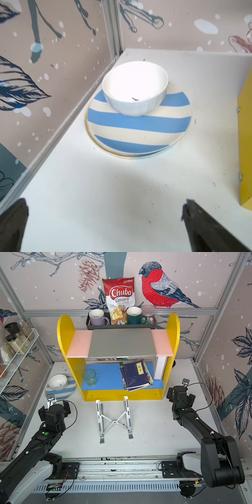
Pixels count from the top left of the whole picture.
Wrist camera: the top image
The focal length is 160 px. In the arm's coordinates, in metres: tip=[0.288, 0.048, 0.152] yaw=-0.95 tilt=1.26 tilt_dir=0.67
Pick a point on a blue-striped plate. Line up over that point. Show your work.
Blue-striped plate: pixel (139, 123)
Spot straight below the gripper: (127, 249)
Offset right in the image ≈ 0.039 m
Offset up in the image ≈ 0.176 m
Image right, in the arm's axes = (cos(yaw), sin(yaw)) = (cos(-0.95), sin(-0.95)) = (0.582, -0.813)
Image up, in the arm's axes = (-sin(yaw), cos(yaw)) = (0.813, 0.582)
Move = offset right × image right + offset up × image up = 0.039 × (0.582, -0.813) + 0.176 × (0.813, 0.582) = (0.166, 0.071) m
Goal = tip + move = (0.288, 0.048) + (0.166, 0.071) = (0.454, 0.119) m
Length of the move = √(0.166² + 0.071²) = 0.181 m
Lined up before the move (within 0.02 m)? 0.181 ≥ 0.02, so no
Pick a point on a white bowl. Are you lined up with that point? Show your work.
White bowl: pixel (134, 88)
Spot straight below the gripper: (127, 249)
Offset right in the image ≈ 0.041 m
Offset up in the image ≈ 0.250 m
Image right, in the arm's axes = (cos(yaw), sin(yaw)) = (cos(-0.95), sin(-0.95)) = (0.582, -0.813)
Image up, in the arm's axes = (-sin(yaw), cos(yaw)) = (0.813, 0.582)
Move = offset right × image right + offset up × image up = 0.041 × (0.582, -0.813) + 0.250 × (0.813, 0.582) = (0.227, 0.112) m
Goal = tip + move = (0.288, 0.048) + (0.227, 0.112) = (0.515, 0.160) m
Length of the move = √(0.227² + 0.112²) = 0.253 m
Lined up (within 0.02 m)? 0.253 ≥ 0.02, so no
